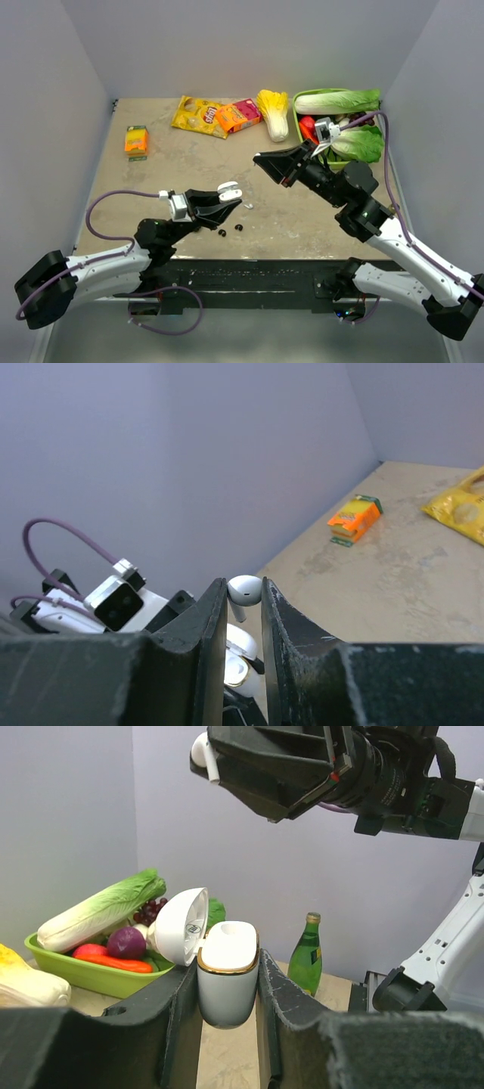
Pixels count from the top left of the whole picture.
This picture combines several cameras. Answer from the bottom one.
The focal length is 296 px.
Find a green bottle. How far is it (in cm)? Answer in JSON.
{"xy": [306, 953], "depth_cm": 58.8}
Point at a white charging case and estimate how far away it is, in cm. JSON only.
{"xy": [227, 975], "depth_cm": 10.0}
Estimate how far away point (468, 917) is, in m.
0.423
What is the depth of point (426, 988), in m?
0.401
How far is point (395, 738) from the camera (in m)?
0.261
